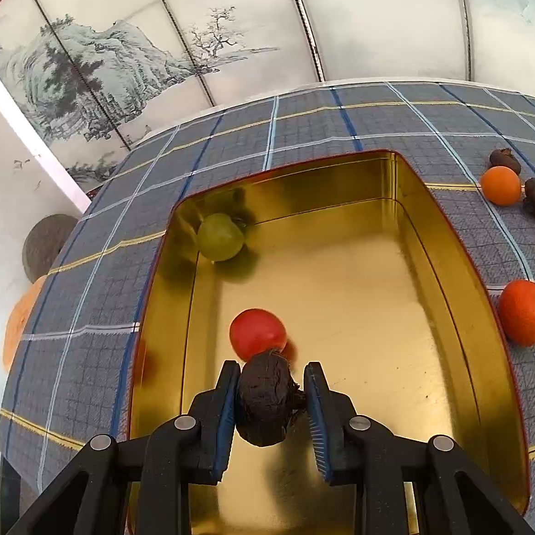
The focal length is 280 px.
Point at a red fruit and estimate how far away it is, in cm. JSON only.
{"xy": [254, 332], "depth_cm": 15.1}
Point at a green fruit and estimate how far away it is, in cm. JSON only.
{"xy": [219, 237], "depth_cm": 20.3}
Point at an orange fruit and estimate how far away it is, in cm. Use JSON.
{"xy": [494, 183], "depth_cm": 16.5}
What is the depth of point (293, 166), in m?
0.189
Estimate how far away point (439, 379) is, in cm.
13.3
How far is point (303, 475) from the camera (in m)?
0.128
